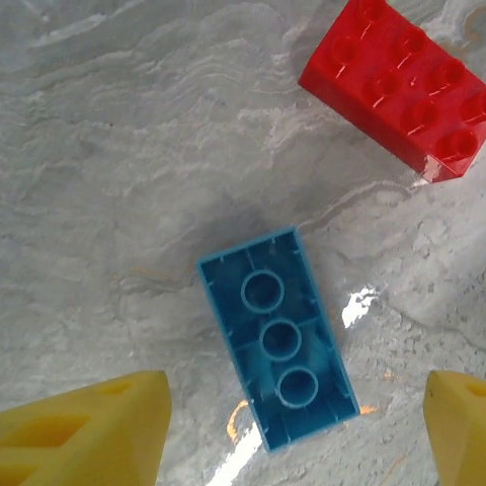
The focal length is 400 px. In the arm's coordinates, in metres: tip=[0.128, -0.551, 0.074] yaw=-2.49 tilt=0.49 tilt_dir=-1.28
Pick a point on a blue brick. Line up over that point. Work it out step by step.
Blue brick: at (277, 349)
Spot straight below the gripper: (279, 358)
Offset right in the image ≈ 0.000 m
Offset up in the image ≈ 0.003 m
Image right, in the arm's axes = (cos(yaw), sin(yaw)) = (cos(-2.49), sin(-2.49)) = (-0.795, -0.606)
Image up, in the arm's axes = (-sin(yaw), cos(yaw)) = (0.606, -0.795)
Move = offset right * image right + offset up * image up = 0.000 * (-0.795, -0.606) + 0.003 * (0.606, -0.795) = (0.002, -0.002) m
Goal = tip + move = (0.128, -0.551) + (0.002, -0.002) = (0.130, -0.553) m
Distance to move = sqrt(0.002^2 + (-0.002)^2) = 0.003 m
Lined up already (within 0.02 m)? 0.003 < 0.02, so yes
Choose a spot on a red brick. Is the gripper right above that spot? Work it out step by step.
Red brick: at (404, 87)
Spot straight below the gripper: (279, 358)
Offset right in the image ≈ 0.040 m
Offset up in the image ≈ 0.085 m
Image right, in the arm's axes = (cos(yaw), sin(yaw)) = (cos(-2.49), sin(-2.49)) = (-0.795, -0.606)
Image up, in the arm's axes = (-sin(yaw), cos(yaw)) = (0.606, -0.795)
Move = offset right * image right + offset up * image up = 0.040 * (-0.795, -0.606) + 0.085 * (0.606, -0.795) = (0.020, -0.092) m
Goal = tip + move = (0.128, -0.551) + (0.020, -0.092) = (0.148, -0.643) m
Distance to move = sqrt(0.020^2 + (-0.092)^2) = 0.094 m
Lined up (within 0.02 m)? 0.094 >= 0.02, so no
